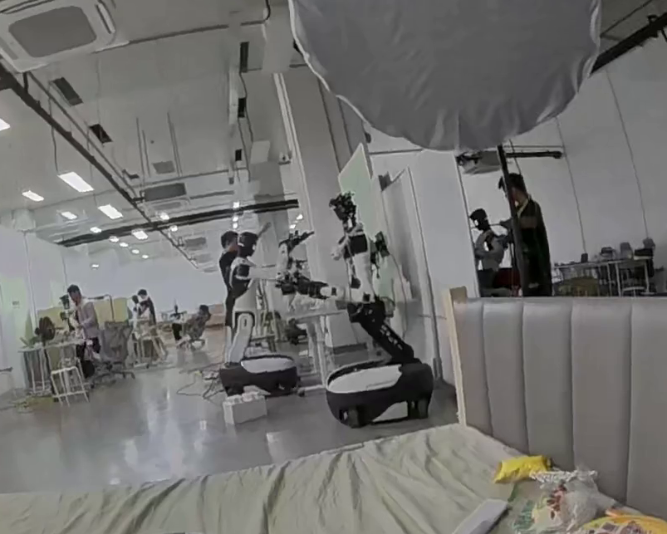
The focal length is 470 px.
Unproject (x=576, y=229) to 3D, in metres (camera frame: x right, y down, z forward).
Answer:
(4.284, -0.755, 7.787)

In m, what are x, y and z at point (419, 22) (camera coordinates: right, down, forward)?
(0.260, -0.642, 1.166)

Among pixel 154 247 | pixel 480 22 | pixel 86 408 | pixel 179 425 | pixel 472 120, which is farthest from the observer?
pixel 154 247

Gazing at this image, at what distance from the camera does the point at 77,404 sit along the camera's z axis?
4754 mm

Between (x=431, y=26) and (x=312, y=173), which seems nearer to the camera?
(x=431, y=26)

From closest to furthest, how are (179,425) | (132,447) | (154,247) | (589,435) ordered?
1. (589,435)
2. (132,447)
3. (179,425)
4. (154,247)

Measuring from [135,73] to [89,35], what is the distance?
160.52 inches

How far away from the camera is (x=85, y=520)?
825mm

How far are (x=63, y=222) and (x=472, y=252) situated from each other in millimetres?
6822

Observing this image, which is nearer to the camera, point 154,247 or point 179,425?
point 179,425

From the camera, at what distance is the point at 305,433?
2993mm

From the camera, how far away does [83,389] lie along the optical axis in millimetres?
5041

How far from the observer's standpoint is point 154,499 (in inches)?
37.21

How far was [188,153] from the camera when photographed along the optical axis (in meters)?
7.96

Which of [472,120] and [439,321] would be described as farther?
[439,321]

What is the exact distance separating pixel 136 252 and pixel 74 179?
5.460 feet

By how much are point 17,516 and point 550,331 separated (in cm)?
127.3

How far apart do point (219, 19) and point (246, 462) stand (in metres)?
6.06

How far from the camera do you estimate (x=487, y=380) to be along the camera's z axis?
115.5 cm

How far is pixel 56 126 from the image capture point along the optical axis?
5224mm

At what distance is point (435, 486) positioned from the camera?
3.025 feet

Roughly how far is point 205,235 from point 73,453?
4.97 metres

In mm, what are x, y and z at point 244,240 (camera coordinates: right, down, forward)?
(-815, -253, 4346)
